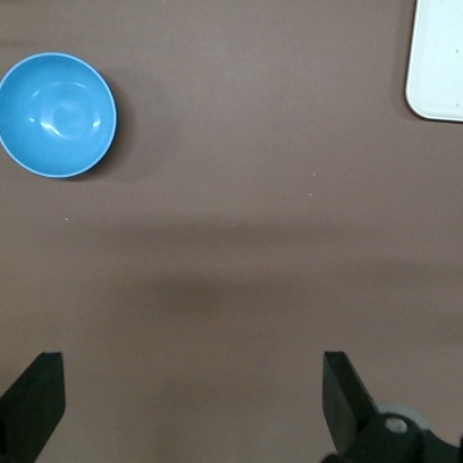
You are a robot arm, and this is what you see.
the blue bowl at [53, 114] ahead of fingertips along the gripper's pointing direction (mm): 370
lateral and vertical gripper move to the blue bowl (mm): left 191 / up 127
